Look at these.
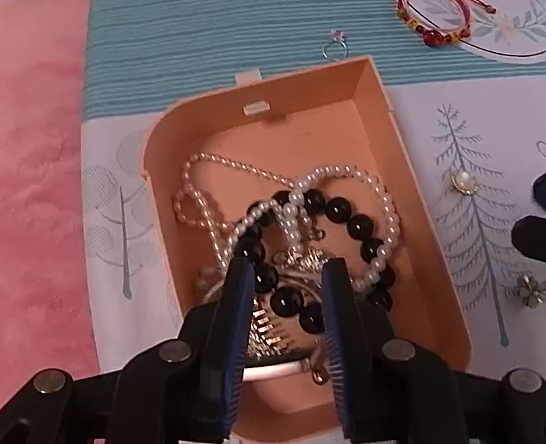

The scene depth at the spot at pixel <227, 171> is 249 mm.
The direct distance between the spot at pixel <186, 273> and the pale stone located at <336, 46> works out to 183 mm.
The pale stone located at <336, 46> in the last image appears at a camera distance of 273 mm.
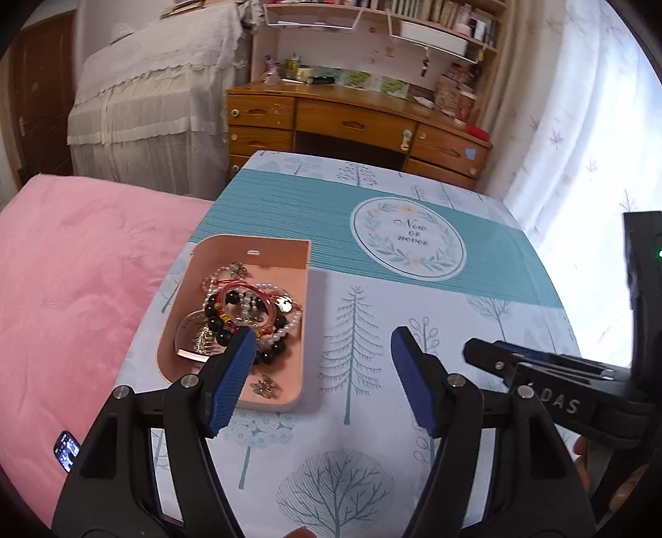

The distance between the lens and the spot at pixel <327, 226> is 391 mm.
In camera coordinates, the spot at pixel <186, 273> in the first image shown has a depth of 219 mm.
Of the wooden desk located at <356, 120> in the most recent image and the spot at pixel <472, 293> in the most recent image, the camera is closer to the spot at pixel <472, 293> in the most recent image.
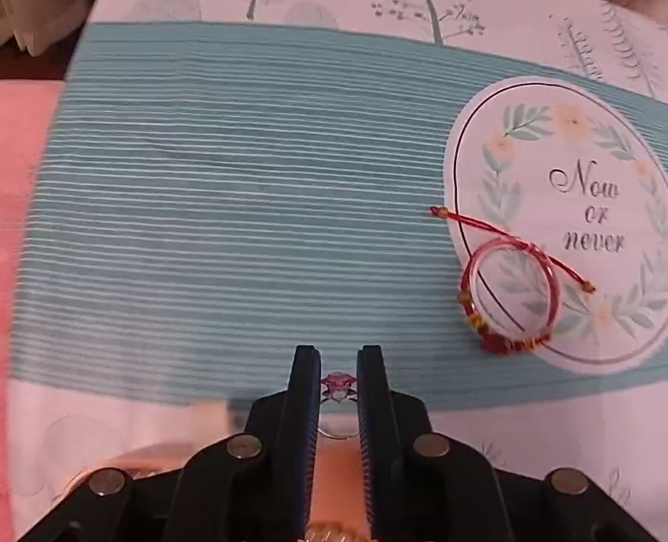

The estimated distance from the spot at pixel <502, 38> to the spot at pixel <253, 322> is 267 mm.
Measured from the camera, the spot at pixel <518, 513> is 68 mm away.
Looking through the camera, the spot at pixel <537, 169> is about 256 mm away.
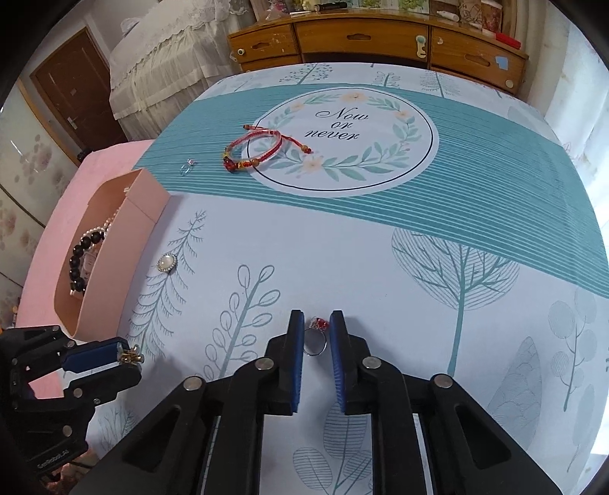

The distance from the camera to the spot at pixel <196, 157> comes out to 238 mm.
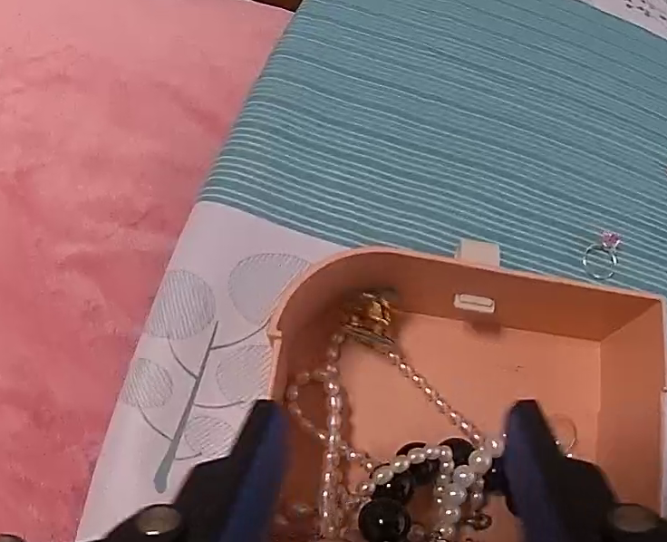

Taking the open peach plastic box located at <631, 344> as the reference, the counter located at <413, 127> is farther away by 73 mm.
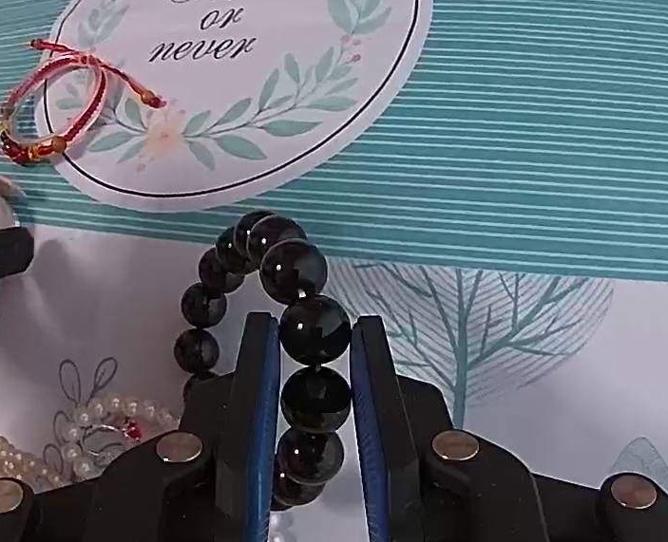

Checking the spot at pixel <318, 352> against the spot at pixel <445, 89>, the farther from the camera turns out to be the spot at pixel <445, 89>.
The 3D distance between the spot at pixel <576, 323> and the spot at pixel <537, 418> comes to 35 mm.
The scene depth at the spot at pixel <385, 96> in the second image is 1207 mm.
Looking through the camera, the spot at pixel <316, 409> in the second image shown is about 204 mm away.
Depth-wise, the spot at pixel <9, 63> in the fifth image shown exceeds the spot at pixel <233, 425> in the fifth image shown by 226 mm.
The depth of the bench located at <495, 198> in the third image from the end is 149 mm.
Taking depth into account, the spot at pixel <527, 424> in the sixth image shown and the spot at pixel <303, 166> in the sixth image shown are 128 mm apart.
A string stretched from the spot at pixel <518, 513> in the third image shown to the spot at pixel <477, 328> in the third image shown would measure 160 mm.
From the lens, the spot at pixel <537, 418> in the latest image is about 178 mm away.
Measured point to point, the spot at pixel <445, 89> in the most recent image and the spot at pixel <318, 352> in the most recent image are 147 mm apart.
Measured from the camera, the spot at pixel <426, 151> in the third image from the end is 181 mm away.
